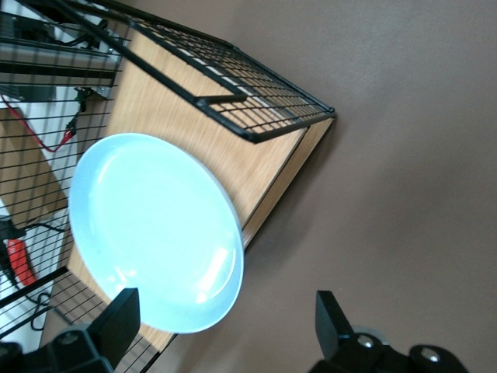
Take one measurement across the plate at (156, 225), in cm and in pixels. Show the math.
Physical size ≈ 18.3 cm
Edge pixels: (95, 143), (219, 320)
Size in pixels = √((219 − 95)² + (320 − 143)²) = 216 px
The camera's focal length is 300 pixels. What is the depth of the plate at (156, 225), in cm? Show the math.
Depth = focal length × physical size / size in pixels = 300 × 18.3 / 216 = 25.4 cm
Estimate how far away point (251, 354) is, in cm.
49.5
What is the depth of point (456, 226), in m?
0.325
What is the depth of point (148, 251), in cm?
29.2
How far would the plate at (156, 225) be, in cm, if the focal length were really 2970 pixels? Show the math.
Depth = focal length × physical size / size in pixels = 2970 × 18.3 / 216 = 251.6 cm
